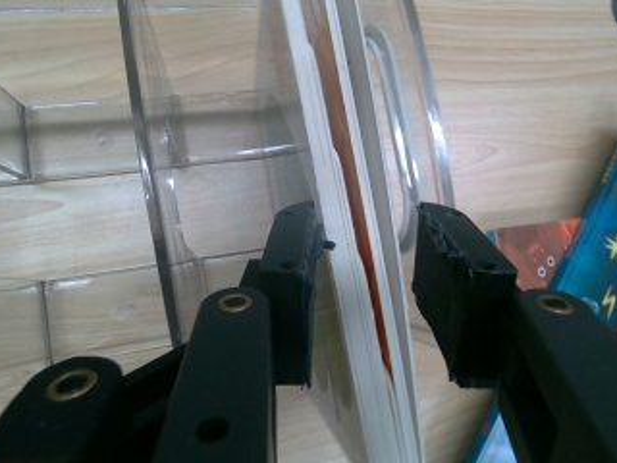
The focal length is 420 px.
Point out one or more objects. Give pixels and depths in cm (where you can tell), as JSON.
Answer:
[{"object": "clear acrylic rack", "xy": [159, 145]}, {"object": "thin white-edged book", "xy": [351, 193], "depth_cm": 12.4}]

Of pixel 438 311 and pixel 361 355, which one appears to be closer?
pixel 438 311

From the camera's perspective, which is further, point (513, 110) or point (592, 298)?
point (513, 110)

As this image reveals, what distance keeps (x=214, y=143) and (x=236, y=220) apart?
1.90 inches

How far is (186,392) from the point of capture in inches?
2.17

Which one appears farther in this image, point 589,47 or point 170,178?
point 589,47

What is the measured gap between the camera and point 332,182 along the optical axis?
4.78 inches

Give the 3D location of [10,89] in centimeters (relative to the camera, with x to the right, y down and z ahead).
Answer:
(-16.6, -7.9, 24.0)

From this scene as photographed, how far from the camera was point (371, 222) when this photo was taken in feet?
0.387

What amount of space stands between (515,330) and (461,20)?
285 millimetres

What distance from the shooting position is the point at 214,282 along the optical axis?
24.6 centimetres

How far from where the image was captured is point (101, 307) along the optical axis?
235 millimetres

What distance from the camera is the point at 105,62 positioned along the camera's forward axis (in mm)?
249

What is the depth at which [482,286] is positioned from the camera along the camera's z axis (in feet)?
0.250

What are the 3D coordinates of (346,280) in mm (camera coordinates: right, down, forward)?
(10, 13, 113)

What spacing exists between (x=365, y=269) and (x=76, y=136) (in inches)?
8.19

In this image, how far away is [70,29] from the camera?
247 mm

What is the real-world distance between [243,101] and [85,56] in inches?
3.66
